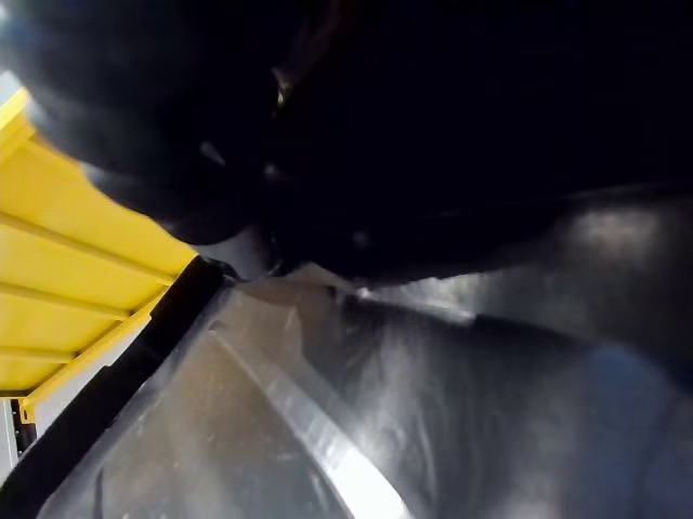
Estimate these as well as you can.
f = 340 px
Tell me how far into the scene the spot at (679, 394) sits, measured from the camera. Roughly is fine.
0.07 m
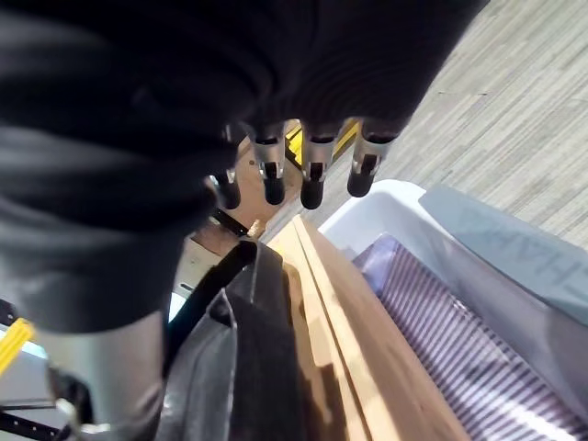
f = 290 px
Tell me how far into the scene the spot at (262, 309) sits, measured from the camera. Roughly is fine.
0.13 m
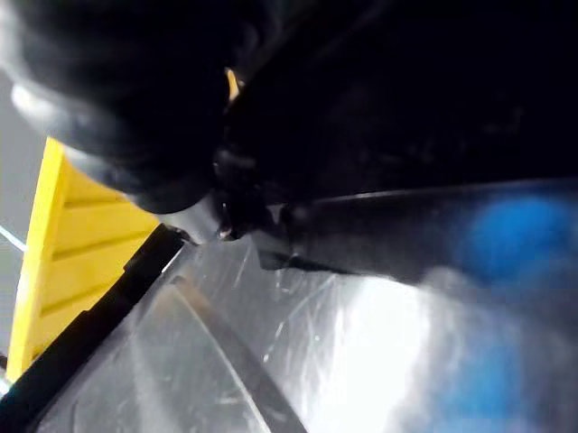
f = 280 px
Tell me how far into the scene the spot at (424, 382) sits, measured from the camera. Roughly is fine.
0.08 m
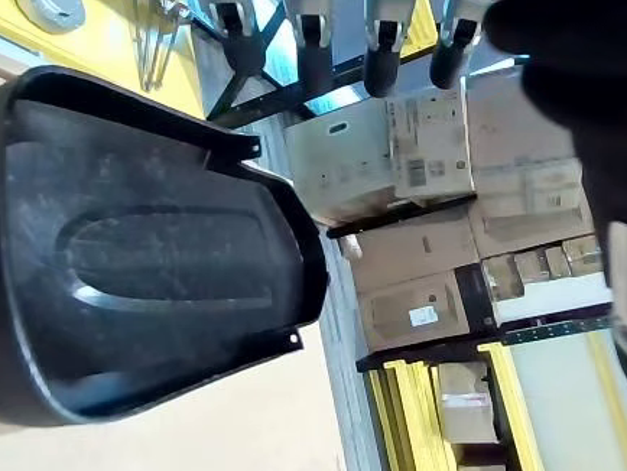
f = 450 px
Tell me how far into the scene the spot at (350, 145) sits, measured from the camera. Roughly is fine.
1.34 m
